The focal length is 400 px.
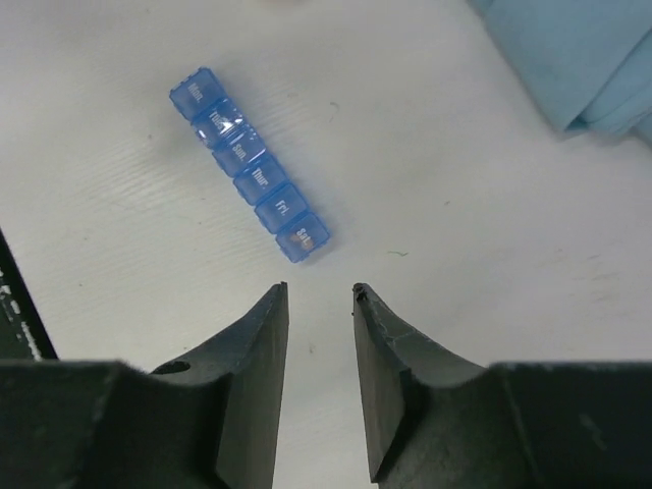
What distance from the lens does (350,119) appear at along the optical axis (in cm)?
33.6

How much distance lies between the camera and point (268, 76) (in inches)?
13.18

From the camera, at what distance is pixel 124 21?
0.334m

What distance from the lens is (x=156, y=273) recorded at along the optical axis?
1.122 ft

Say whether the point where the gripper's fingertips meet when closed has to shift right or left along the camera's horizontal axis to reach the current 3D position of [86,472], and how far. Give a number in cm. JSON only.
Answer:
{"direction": "left", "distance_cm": 1.6}

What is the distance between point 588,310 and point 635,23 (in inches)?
8.71

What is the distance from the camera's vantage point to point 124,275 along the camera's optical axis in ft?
1.123

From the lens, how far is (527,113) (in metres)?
0.334

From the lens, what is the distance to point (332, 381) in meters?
0.343

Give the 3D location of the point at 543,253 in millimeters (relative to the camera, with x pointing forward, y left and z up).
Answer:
(338, -186, -6)

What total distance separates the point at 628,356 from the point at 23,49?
581 mm

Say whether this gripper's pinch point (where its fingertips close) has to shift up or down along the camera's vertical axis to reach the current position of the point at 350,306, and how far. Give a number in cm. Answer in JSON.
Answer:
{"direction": "down", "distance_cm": 3.5}

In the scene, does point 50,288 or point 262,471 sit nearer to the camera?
point 262,471

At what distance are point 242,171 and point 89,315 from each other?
7.35 inches

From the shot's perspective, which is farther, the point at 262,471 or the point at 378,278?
the point at 378,278

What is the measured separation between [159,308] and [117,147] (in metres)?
0.143

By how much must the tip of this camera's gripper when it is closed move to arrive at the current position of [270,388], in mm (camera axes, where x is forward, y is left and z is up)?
(-59, 11, -16)

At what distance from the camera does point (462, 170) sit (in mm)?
336

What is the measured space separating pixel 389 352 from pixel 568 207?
32.3 centimetres

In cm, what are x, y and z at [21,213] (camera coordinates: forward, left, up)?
(34.1, 26.3, 2.8)

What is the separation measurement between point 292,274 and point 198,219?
0.094m

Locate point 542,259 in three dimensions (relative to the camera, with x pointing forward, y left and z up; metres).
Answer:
(0.338, -0.185, -0.012)

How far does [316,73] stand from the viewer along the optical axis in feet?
1.097

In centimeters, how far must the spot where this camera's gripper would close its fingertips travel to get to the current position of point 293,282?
19.4
